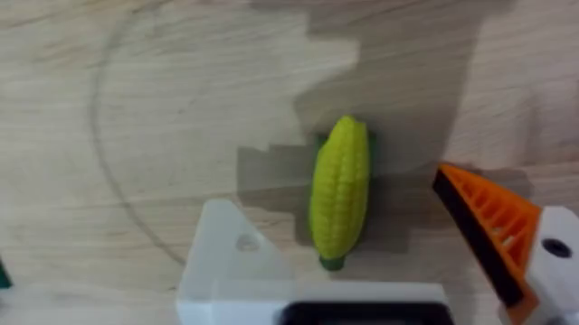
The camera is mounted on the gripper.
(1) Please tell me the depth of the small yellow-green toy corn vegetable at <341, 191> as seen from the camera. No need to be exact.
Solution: Maybe 0.18 meters.
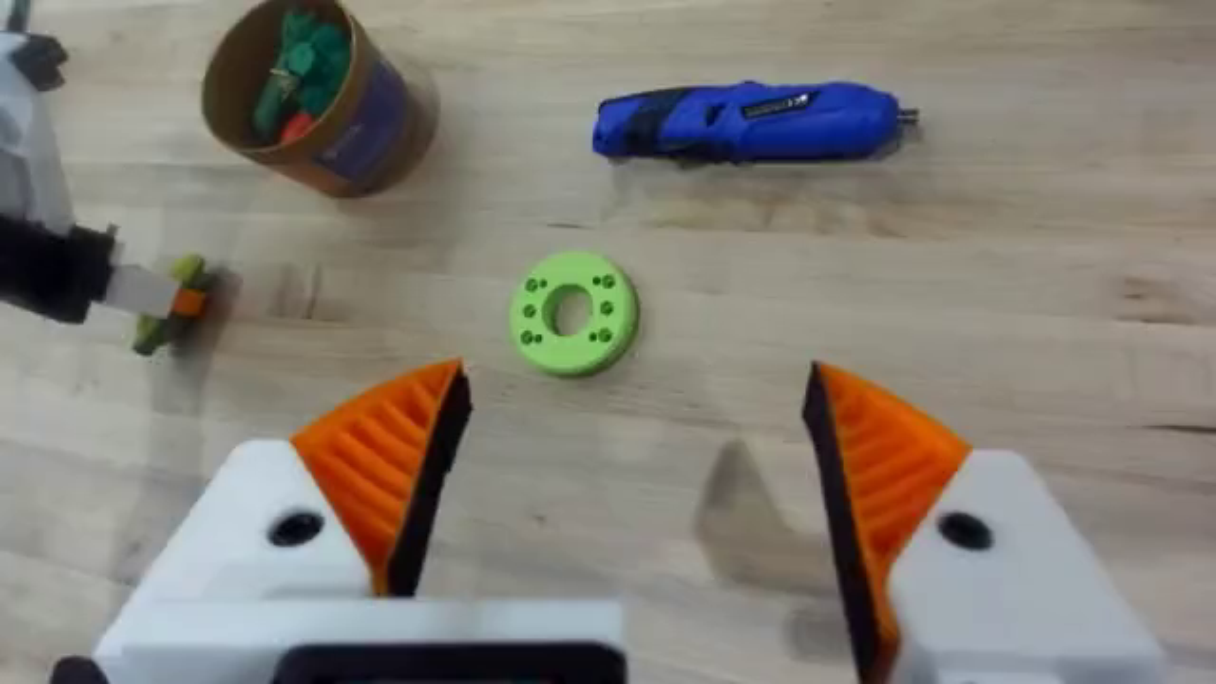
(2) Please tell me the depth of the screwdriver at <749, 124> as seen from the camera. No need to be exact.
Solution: Maybe 0.46 meters.
